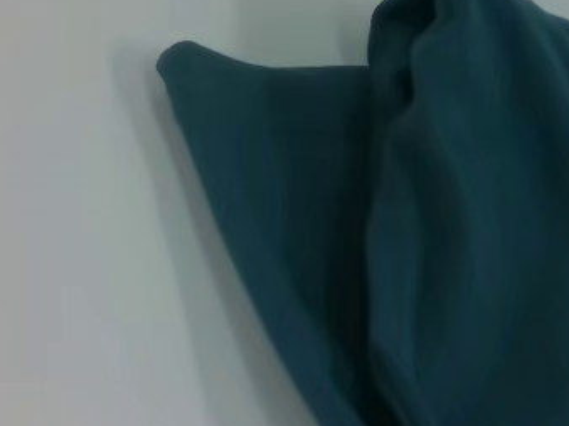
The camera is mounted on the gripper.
Question: I'm wondering how far the surface at (305,300) is from the surface at (246,376).
Answer: 22 millimeters

Question: I'm wondering how far the surface at (128,5) is from the surface at (401,127).
Answer: 84 millimeters

Question: I'm wondering how far the surface at (148,263) is from the surface at (135,270).
Answer: 4 millimeters

Question: Is the camera more than 83 millimeters away from the surface at (44,425)?
Answer: Yes

Question: From where this photo was taken, how far away is the surface at (246,376)?
Answer: 226 millimeters

Question: From where this photo was taken, how far away is the surface at (305,300)?
Answer: 234 millimeters

